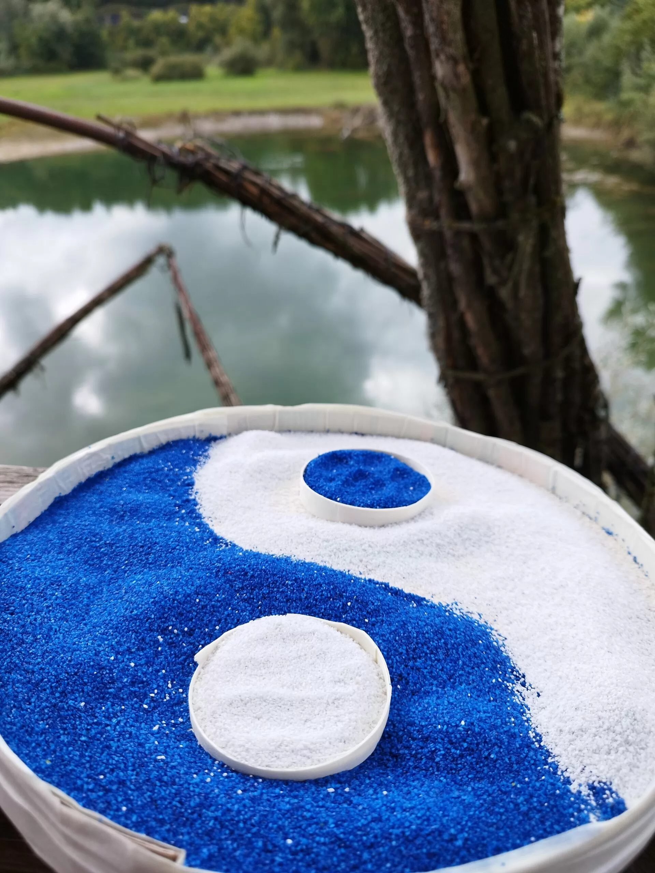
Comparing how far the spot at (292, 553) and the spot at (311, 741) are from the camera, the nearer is the spot at (311, 741).
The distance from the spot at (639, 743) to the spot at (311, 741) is 7 inches.
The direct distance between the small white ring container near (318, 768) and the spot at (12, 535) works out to 11 inches.
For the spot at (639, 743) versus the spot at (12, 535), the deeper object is the spot at (12, 535).
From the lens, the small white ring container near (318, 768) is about 18 inches away.
